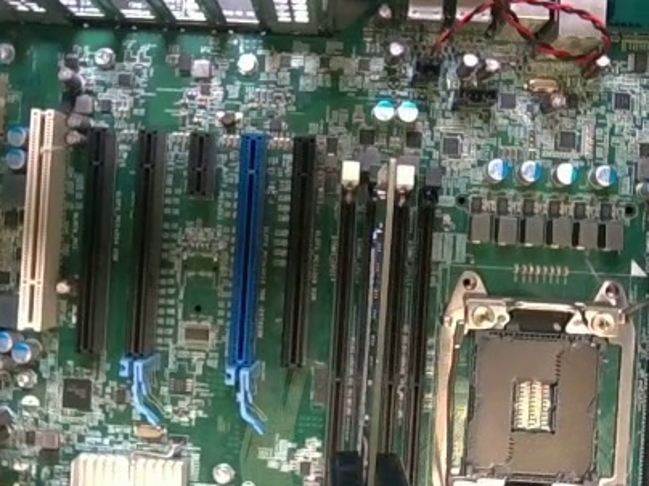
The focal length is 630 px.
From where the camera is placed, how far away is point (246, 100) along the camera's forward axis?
255 millimetres

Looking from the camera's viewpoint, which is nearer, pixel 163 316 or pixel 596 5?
pixel 596 5

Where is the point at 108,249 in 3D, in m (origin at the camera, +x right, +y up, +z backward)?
(-0.086, -0.003, -0.251)

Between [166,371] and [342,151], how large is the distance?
114mm

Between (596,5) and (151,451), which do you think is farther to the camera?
(151,451)

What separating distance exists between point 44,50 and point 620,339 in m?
0.260

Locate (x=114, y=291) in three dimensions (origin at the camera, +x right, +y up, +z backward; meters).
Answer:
(-0.085, -0.020, -0.255)

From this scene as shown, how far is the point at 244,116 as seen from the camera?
255mm

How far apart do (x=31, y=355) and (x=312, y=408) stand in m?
0.114

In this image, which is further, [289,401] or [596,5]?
[289,401]

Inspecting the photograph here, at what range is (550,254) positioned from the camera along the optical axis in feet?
0.829

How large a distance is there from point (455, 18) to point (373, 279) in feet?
0.356

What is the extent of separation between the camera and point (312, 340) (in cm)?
25.4

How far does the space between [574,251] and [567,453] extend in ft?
0.263

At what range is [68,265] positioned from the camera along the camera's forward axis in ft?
0.839

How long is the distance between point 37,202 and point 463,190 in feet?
0.548

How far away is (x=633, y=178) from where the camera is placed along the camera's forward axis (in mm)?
252

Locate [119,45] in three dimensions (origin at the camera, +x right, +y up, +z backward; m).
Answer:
(-0.084, 0.081, -0.256)

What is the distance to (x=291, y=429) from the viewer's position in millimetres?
255

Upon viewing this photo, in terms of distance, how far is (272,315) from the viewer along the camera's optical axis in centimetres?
25.5

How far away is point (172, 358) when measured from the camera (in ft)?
0.839
